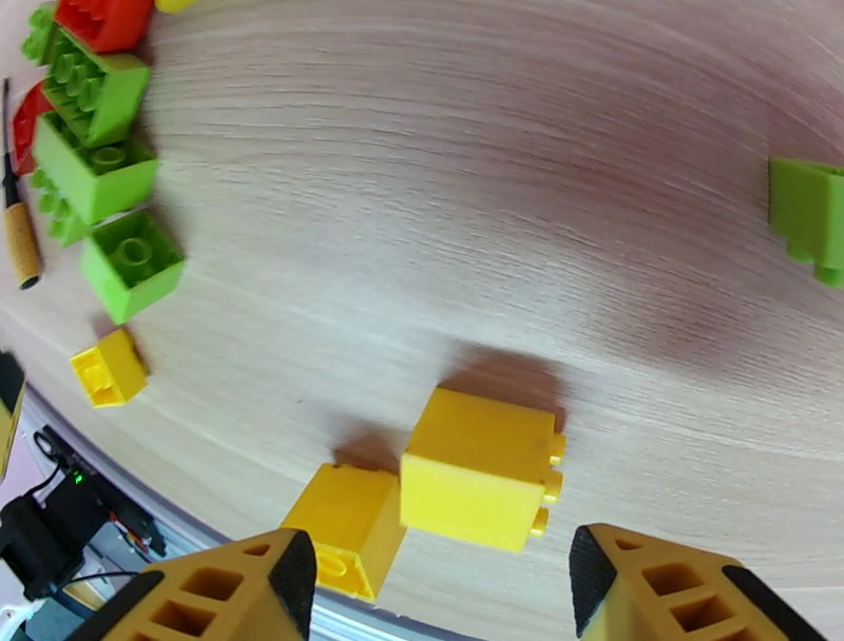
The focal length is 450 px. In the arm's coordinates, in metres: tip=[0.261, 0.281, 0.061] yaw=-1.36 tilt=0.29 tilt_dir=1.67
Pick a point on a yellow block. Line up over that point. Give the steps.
Yellow block: pixel (481, 469)
Where the gripper would land: (468, 484)
Offset right in the image ≈ 0.003 m
Offset up in the image ≈ 0.004 m
Image right, in the arm's axes = (cos(yaw), sin(yaw)) = (cos(-1.36), sin(-1.36)) = (0.209, -0.978)
Image up, in the arm's axes = (-sin(yaw), cos(yaw)) = (0.978, 0.209)
Move = offset right × image right + offset up × image up = 0.003 × (0.209, -0.978) + 0.004 × (0.978, 0.209) = (0.005, -0.002) m
New position = tip + move = (0.261, 0.281) + (0.005, -0.002) = (0.266, 0.279) m
Length of the move = √(0.005² + (-0.002)²) = 0.005 m
Lined up before the move (within 0.02 m)? 0.005 < 0.02, so yes
